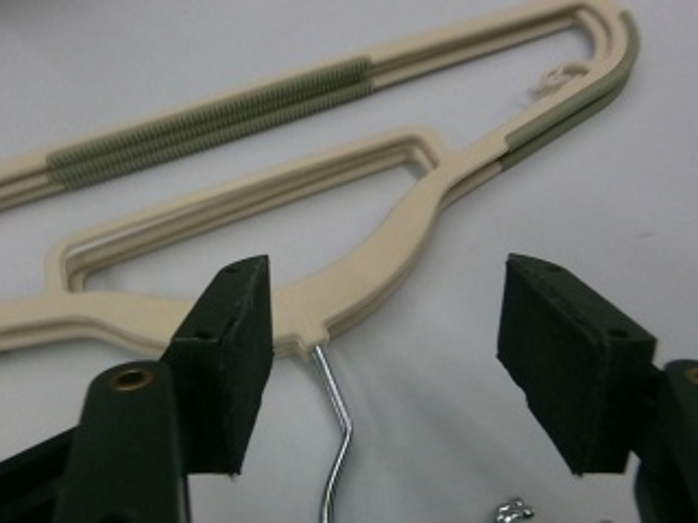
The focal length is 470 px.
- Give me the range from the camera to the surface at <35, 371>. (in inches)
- 6.0 inches.
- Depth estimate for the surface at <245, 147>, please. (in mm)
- Maybe 207 millimetres.
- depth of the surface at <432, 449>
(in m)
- Roughly 0.132 metres from the viewpoint.
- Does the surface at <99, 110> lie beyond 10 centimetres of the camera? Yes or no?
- Yes
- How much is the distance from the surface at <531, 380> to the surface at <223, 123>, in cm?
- Around 17.7 centimetres, point to point.
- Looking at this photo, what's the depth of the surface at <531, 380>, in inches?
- That's 3.6 inches.
